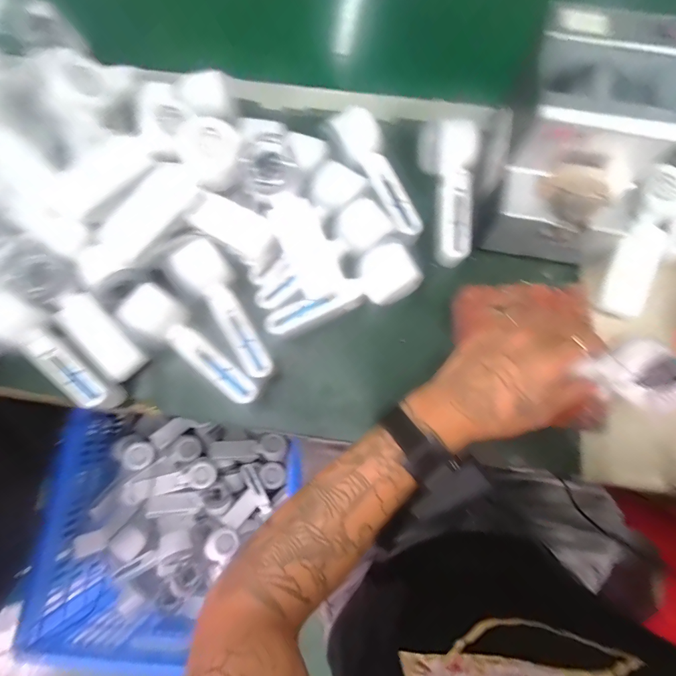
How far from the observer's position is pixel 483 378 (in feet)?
0.996

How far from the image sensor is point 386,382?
42.1 cm

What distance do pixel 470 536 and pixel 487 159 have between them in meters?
0.438

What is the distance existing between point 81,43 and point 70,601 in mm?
930

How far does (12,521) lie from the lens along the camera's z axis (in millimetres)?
719

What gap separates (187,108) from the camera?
0.402m

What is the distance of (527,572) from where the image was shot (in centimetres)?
42.2

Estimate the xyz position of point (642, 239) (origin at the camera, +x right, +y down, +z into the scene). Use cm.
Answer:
(34.0, -10.9, 41.8)

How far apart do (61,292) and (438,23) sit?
1.026m

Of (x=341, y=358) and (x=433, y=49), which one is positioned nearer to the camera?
(x=341, y=358)

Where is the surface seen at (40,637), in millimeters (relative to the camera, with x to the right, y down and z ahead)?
(-497, 500, 625)

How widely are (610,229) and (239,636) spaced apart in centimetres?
46.1

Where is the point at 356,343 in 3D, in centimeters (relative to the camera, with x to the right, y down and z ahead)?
(2.1, 0.6, 42.6)

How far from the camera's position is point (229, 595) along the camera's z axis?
0.923ft

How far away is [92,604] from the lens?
722 millimetres

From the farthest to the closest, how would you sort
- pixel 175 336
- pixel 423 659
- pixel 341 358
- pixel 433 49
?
pixel 433 49 → pixel 341 358 → pixel 175 336 → pixel 423 659

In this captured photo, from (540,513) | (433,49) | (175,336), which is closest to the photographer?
(175,336)

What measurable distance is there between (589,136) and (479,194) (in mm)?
113

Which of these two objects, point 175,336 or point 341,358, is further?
point 341,358

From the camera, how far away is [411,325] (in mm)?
419

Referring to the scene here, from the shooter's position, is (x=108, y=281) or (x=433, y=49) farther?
(x=433, y=49)

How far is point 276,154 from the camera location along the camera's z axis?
14.20 inches

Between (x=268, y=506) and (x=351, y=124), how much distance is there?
707 millimetres
